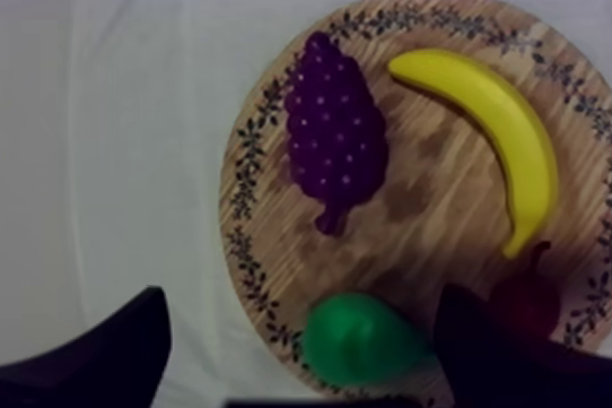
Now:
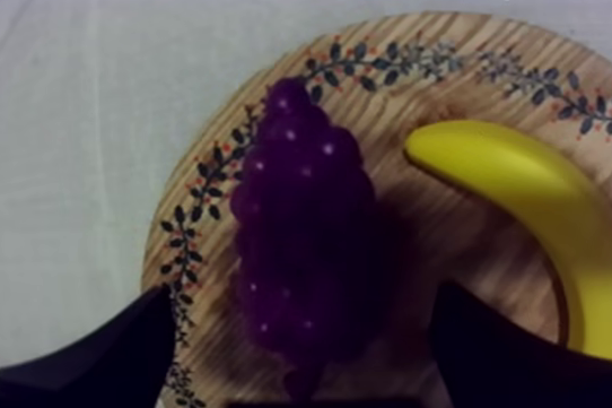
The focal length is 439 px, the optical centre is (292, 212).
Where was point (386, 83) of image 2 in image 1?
[377, 34]
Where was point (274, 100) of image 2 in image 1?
[309, 42]
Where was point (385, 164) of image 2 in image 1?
[380, 83]
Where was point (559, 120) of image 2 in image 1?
[486, 47]
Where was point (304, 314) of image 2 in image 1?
[326, 157]
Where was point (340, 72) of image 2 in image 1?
[350, 30]
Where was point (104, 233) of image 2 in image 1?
[193, 148]
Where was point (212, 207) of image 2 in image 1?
[272, 117]
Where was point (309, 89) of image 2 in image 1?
[332, 40]
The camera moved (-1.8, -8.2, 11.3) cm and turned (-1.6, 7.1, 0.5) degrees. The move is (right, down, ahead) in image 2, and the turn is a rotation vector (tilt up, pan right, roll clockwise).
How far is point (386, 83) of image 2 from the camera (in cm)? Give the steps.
Same point in image 1: (377, 34)
Lens distortion: too large to triangulate
Depth by eye ≈ 18.4 cm
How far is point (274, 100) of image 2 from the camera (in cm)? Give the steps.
Same point in image 1: (309, 42)
Lens distortion: too large to triangulate
Depth by eye ≈ 17.3 cm
